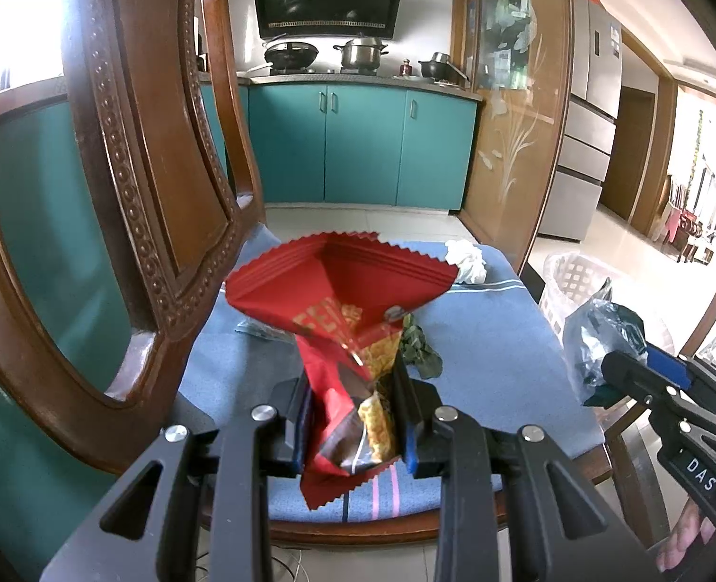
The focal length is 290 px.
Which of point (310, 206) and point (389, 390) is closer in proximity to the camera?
point (389, 390)

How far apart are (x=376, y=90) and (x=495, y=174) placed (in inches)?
29.68

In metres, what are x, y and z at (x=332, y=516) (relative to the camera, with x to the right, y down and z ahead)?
(-0.016, 0.155, 0.155)

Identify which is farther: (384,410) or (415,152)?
(415,152)

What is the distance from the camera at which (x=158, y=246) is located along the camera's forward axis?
0.577 ft

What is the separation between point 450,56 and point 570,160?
1066 mm

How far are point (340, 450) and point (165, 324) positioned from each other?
0.170m

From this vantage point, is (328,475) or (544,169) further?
(544,169)

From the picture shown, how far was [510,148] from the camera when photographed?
111.0 cm

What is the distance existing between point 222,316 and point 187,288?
0.370 ft

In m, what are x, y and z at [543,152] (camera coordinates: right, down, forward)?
(0.728, -0.540, 0.875)

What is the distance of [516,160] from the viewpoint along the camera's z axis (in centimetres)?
108.1

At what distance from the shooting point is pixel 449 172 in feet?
5.122

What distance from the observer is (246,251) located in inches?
15.41

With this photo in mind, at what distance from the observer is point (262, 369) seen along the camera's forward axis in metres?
0.266

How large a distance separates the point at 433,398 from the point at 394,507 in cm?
13.8

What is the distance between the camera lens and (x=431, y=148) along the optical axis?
4.819 ft

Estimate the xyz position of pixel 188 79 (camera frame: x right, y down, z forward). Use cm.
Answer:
(-16.5, -20.7, 19.2)

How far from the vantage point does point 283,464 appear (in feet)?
0.205

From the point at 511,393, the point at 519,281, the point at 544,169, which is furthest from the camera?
the point at 544,169

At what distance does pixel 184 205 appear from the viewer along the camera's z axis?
0.215 metres

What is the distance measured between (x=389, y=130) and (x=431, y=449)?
1.620 m

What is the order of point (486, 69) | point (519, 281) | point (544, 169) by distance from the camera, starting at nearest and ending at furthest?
point (519, 281), point (544, 169), point (486, 69)
